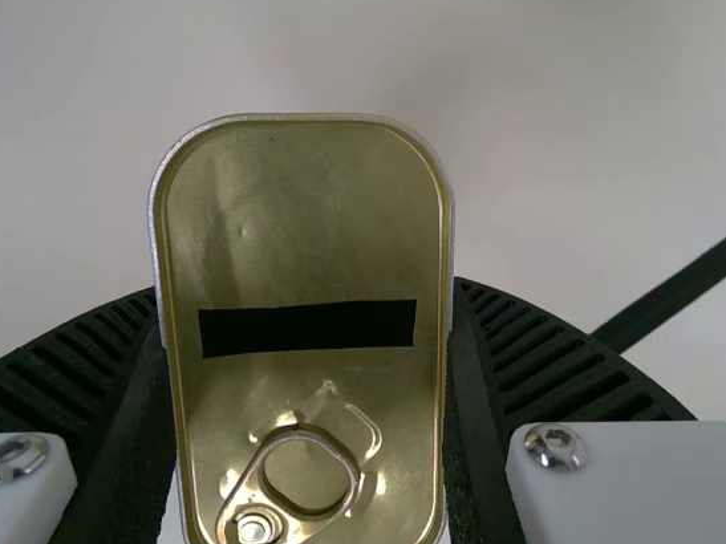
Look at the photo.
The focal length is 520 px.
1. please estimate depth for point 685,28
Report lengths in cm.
Roughly 26.1 centimeters.
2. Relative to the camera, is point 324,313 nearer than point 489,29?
Yep.
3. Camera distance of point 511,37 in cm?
Roughly 25.2 centimeters.
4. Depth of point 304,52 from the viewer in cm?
Roughly 24.2 centimeters.
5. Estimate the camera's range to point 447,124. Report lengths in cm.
Roughly 25.4 centimeters.
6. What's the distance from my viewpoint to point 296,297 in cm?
Roughly 9.9 centimeters.
